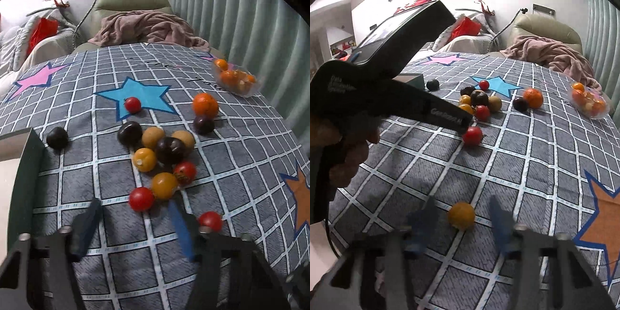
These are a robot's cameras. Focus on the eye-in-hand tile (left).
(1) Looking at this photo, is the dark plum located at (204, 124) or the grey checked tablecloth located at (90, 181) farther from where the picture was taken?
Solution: the dark plum
